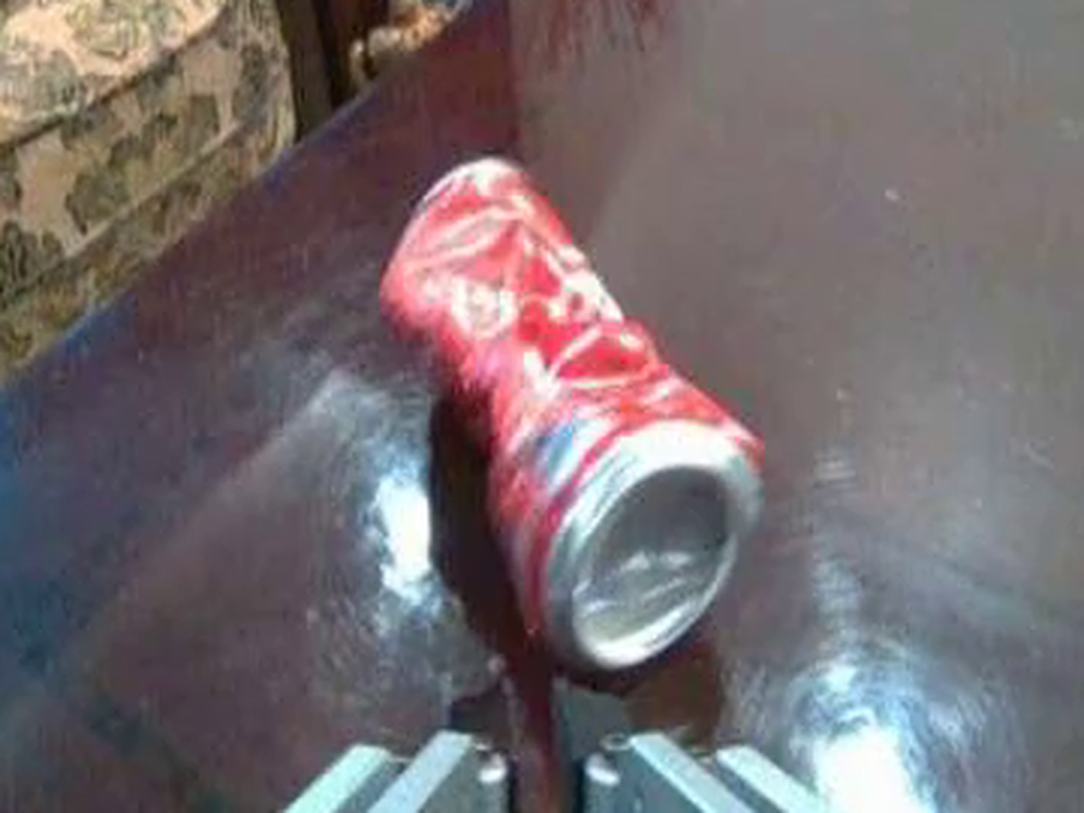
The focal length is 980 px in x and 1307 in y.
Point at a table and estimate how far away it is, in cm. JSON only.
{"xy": [959, 118], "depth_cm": 41.7}
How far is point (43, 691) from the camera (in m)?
0.28
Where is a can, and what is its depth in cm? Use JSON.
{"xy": [564, 423], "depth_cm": 23.3}
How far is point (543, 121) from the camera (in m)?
0.46
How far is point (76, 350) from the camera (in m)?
0.38
